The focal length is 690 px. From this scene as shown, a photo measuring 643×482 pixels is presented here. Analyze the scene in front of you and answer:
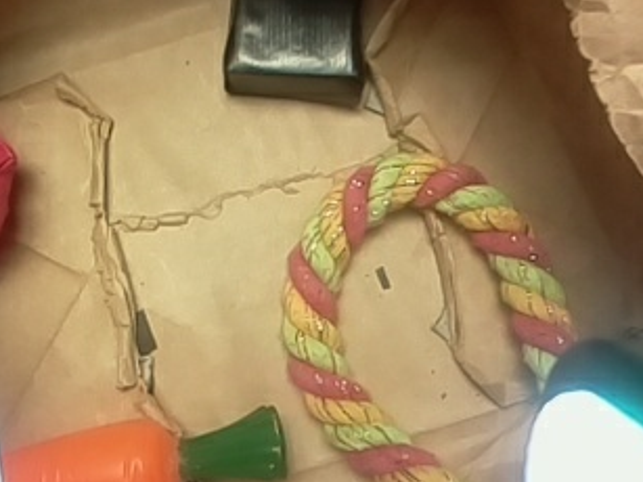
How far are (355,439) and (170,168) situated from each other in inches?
4.25

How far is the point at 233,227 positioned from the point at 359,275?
0.148ft

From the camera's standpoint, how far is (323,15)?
0.23 meters

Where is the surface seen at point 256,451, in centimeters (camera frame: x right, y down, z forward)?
(-1.8, 6.0, 20.2)

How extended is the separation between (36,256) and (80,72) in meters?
0.07

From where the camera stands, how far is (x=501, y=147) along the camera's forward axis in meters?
0.24

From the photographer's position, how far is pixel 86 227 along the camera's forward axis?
0.23 meters

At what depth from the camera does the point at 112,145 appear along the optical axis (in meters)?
0.24

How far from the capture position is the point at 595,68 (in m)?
0.14

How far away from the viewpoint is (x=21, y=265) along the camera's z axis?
0.23 m

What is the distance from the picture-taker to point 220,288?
0.23m

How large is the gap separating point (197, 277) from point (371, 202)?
0.06m

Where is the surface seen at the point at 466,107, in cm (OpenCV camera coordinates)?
(5.0, -4.5, 24.0)

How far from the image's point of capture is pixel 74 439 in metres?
0.20

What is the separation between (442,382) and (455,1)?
0.13m

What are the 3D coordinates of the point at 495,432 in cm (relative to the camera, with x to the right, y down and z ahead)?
(5.3, 5.8, 22.3)

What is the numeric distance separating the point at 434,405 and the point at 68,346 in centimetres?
12.0

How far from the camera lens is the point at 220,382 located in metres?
0.23
